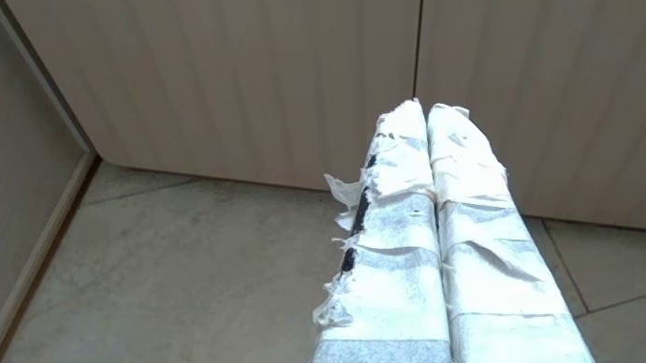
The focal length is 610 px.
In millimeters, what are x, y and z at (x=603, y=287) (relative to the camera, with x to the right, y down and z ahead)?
(366, 139, 778)

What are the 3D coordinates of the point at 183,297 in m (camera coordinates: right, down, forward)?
(-0.177, 0.148, 0.810)

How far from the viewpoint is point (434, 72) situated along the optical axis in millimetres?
606

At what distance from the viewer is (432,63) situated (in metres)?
0.59

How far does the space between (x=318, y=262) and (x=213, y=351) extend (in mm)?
171

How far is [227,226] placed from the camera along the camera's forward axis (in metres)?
0.87

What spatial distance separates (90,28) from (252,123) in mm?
201

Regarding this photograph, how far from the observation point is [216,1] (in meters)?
0.58

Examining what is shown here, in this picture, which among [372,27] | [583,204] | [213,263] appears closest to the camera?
[372,27]

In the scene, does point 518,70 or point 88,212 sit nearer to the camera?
point 518,70

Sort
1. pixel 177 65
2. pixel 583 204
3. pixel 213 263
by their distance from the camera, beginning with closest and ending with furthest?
pixel 177 65
pixel 583 204
pixel 213 263

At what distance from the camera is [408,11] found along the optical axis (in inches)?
21.52

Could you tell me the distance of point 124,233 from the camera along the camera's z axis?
875 mm

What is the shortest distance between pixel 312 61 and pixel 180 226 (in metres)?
0.36

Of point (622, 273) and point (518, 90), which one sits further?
point (622, 273)

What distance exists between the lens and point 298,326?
77.6 cm

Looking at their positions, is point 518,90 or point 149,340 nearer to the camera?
point 518,90

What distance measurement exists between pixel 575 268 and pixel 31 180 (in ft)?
2.33

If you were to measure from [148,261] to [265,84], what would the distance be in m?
0.32

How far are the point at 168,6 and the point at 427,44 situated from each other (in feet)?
0.82

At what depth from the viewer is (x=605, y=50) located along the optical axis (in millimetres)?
536

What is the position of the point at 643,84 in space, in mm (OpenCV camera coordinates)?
(307, -93, 561)

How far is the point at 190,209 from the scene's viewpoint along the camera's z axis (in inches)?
35.10
